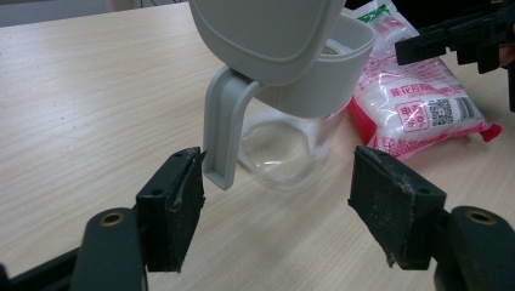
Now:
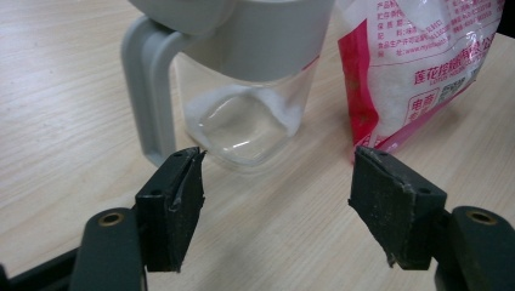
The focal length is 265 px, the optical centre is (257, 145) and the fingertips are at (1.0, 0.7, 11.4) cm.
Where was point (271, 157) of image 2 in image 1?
[304, 177]
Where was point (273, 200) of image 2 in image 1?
[311, 215]
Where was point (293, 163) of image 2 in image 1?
[325, 183]
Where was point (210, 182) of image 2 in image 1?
[254, 198]
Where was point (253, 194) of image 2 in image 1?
[291, 210]
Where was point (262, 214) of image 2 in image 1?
[301, 227]
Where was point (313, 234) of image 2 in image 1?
[346, 246]
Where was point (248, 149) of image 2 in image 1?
[284, 170]
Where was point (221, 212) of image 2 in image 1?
[266, 225]
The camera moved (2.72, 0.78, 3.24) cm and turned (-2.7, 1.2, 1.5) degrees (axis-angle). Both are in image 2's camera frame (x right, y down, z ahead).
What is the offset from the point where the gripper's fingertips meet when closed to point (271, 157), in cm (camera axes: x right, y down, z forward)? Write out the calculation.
Match in image 1: (304, 177)
Lens distortion: small
Corrected for the turn = (304, 177) rotated by (2.7, -1.2, -1.5) degrees = (299, 163)
Shift in x = 299 - 271 = 28 px
Pixels from centre = 299 - 257 = 42 px
Depth = (focal length * move right - pixels from centre * move ahead) / shift = (265 * 2.72 - 42 * 3.24) / 28 = (720.8 - 136.08) / 28 = 584.72 / 28 = 20.9 cm
Right of the camera = (x - centre x) * depth / focal length = (271 - 257) * 20.9 / 265 = 1.1 cm
Down from the camera = (y - centre y) * depth / focal length = (157 - 145) * 20.9 / 265 = 0.9 cm
Offset = (right, down, depth) - fingertips = (1.1, 0.9, 20.9) - (1.0, 0.7, 11.4) = (0.1, 0.2, 9.5) cm
Is that point where the fingertips would close? no
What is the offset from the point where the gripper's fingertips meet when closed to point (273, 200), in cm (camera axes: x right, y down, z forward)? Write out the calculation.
Match in image 1: (311, 215)
Lens distortion: small
Corrected for the turn = (311, 215) rotated by (2.7, -1.2, -1.5) degrees = (306, 200)
Shift in x = 306 - 273 = 33 px
Pixels from centre = 306 - 257 = 49 px
Depth = (focal length * move right - pixels from centre * move ahead) / shift = (265 * 2.72 - 49 * 3.24) / 33 = (720.8 - 158.76) / 33 = 562.04 / 33 = 17.0 cm
Right of the camera = (x - centre x) * depth / focal length = (273 - 257) * 17.0 / 265 = 1.0 cm
Down from the camera = (y - centre y) * depth / focal length = (200 - 145) * 17.0 / 265 = 3.5 cm
Offset = (right, down, depth) - fingertips = (1.0, 3.5, 17.0) - (1.0, 0.7, 11.4) = (0.0, 2.8, 5.6) cm
Is that point where the fingertips would close? no
